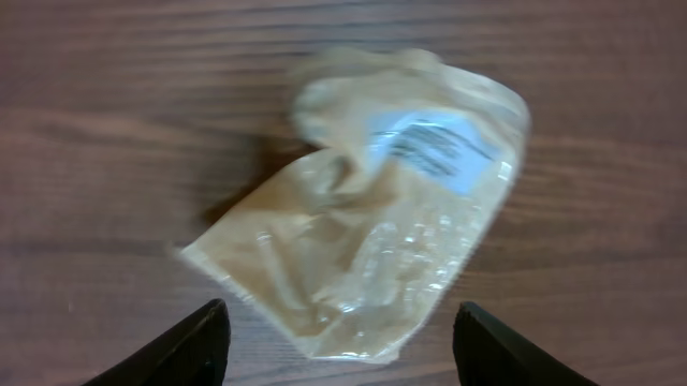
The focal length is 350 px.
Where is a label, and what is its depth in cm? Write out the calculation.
Pixel: (433, 139)
Opposite edges: (422, 172), (444, 113)
Size in the image = √((444 − 422)² + (172 − 113)²) = 63 px
Real size ≈ 2.9 cm
Depth = focal length × real size / size in the image = 350 × 2.9 / 63 = 16.1 cm
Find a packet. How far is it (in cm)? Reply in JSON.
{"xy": [339, 248], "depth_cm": 17.1}
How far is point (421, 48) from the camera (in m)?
0.19
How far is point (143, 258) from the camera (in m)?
0.21
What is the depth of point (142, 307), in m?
0.22
